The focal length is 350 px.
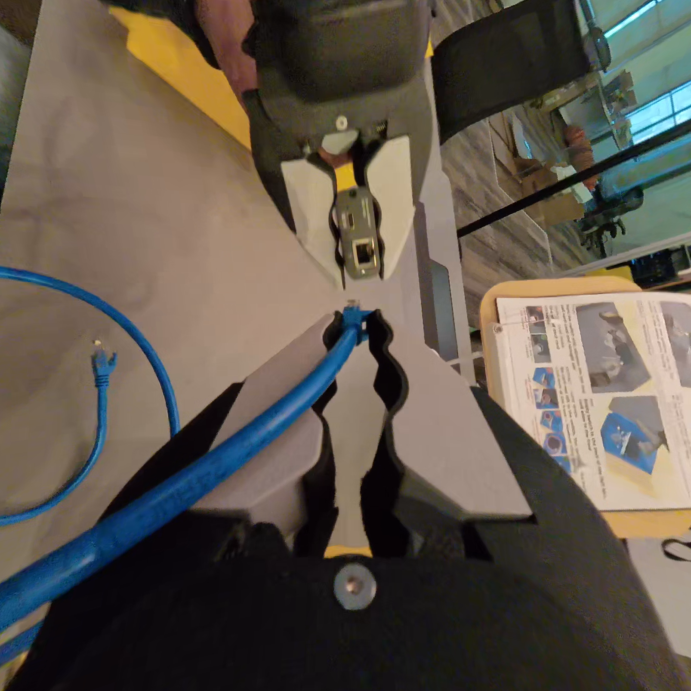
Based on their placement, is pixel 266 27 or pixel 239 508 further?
pixel 266 27

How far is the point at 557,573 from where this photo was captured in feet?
0.177

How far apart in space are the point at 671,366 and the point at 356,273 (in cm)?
50.0

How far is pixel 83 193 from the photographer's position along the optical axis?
0.323m

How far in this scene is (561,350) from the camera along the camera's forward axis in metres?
0.467

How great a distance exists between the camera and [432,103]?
929mm

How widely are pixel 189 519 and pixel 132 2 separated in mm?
281

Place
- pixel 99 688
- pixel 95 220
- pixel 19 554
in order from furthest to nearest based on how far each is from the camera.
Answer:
pixel 95 220
pixel 19 554
pixel 99 688

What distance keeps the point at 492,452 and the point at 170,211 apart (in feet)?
1.332

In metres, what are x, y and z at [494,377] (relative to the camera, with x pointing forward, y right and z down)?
(0.457, 0.199, 0.043)

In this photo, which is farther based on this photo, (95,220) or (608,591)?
(95,220)

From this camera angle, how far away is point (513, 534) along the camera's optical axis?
2.34 inches

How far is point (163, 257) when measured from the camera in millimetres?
359

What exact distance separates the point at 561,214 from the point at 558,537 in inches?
181.17

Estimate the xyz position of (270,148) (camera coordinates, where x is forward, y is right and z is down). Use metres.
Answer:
(0.183, -0.039, -0.103)

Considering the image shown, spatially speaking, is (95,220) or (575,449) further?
(575,449)

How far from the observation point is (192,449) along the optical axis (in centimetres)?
7.6

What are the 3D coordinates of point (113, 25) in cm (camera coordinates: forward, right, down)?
(37.2, -24.2, -33.4)

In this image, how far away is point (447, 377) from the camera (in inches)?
3.81

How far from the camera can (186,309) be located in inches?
14.36

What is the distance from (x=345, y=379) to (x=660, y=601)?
4.895 metres

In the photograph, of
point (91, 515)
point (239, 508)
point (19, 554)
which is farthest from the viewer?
point (91, 515)

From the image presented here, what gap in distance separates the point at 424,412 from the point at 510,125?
16.057 feet
